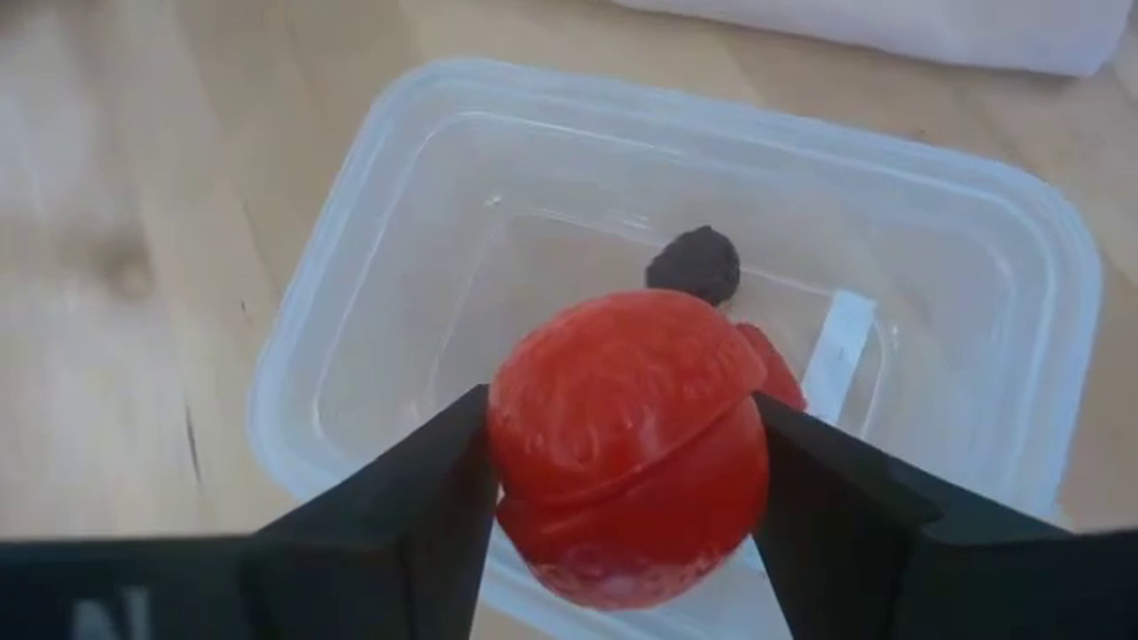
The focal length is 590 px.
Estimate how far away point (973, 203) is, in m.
0.125
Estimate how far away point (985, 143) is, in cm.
17.0
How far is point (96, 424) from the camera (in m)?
0.229
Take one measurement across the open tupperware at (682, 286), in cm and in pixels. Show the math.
Physical size ~ 17.8 cm
Edge pixels: (296, 276), (1099, 297)
Apparent size = sqrt((1099 - 296)**2 + (297 - 276)**2) = 803 px
